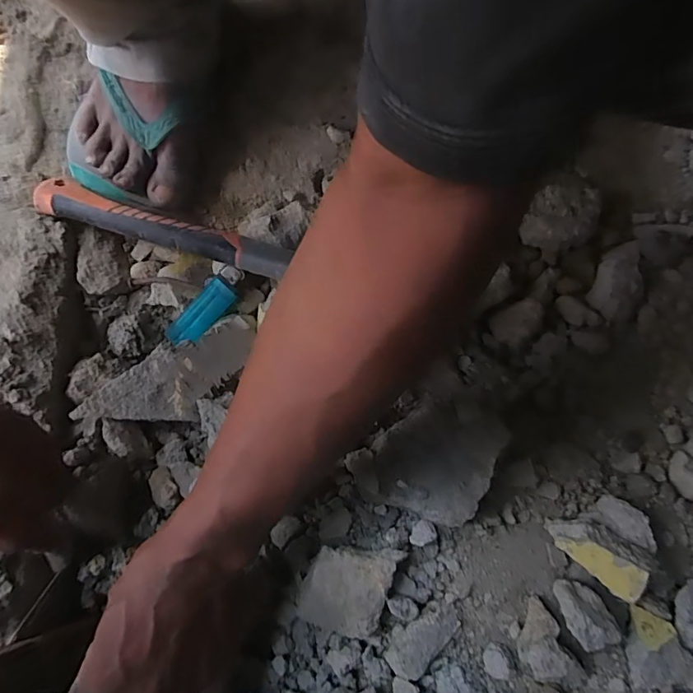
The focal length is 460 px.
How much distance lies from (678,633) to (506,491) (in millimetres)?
130

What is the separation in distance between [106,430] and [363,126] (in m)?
0.304

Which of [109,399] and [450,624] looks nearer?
[450,624]

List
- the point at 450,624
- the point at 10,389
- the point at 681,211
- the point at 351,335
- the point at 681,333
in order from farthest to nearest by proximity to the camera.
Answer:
the point at 681,211
the point at 681,333
the point at 10,389
the point at 450,624
the point at 351,335

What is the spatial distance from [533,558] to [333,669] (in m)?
0.156

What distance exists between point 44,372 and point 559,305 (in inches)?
16.69

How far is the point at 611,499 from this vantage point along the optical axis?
321 millimetres

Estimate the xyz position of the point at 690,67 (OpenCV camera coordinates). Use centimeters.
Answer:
(9.5, -7.7, 12.8)

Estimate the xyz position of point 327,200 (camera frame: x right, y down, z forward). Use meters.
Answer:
(-0.008, -0.062, 0.196)

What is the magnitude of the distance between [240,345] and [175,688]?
8.70 inches

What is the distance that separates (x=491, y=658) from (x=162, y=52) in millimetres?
507

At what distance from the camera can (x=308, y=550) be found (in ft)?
1.133

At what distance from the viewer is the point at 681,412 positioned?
1.165 ft

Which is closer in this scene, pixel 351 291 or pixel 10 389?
pixel 351 291

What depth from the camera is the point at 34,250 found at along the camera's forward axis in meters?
0.370

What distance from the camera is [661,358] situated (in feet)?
1.224

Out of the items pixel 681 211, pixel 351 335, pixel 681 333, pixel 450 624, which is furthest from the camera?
pixel 681 211

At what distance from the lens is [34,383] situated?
13.93 inches

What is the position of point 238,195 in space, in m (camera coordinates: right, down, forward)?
(-0.101, -0.141, 0.431)

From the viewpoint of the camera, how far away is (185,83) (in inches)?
15.37

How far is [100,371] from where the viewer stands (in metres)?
0.372

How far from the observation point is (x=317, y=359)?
20.0 centimetres

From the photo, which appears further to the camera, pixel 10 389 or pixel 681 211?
pixel 681 211
